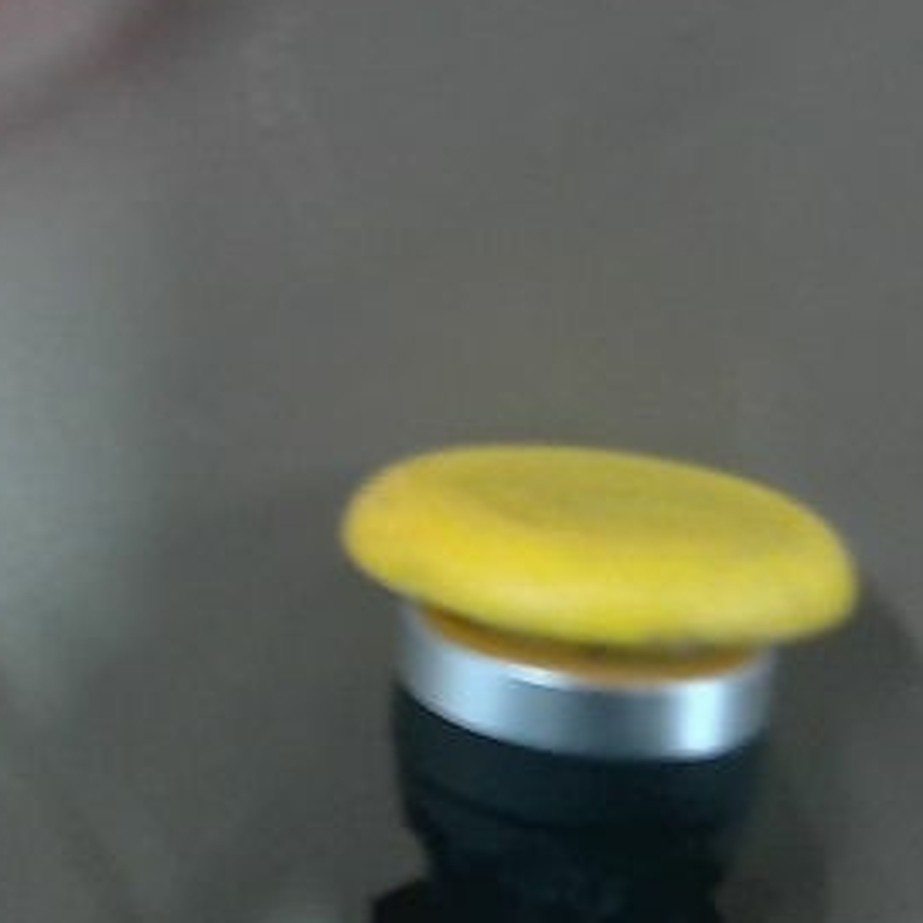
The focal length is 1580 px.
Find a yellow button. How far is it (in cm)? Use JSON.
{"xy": [573, 546], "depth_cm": 11.2}
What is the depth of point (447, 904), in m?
0.123
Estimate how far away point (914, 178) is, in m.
0.139
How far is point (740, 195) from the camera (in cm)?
13.9
